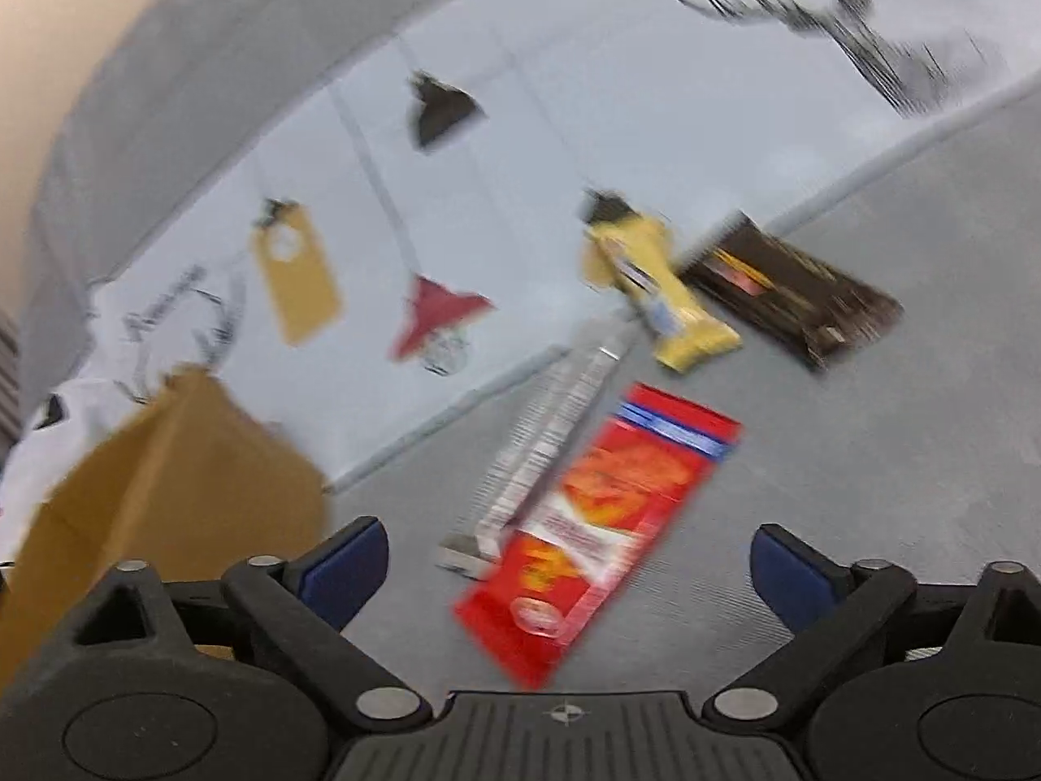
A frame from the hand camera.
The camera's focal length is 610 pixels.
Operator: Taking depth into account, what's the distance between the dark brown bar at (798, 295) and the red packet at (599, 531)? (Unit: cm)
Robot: 14.0
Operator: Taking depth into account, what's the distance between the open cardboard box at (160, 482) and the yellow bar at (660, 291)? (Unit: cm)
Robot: 27.4
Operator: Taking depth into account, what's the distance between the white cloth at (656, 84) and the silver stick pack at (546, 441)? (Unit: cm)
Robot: 26.2
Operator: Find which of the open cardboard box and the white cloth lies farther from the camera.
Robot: white cloth
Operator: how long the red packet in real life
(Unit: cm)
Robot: 14.2
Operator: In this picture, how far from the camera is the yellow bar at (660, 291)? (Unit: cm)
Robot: 30.6
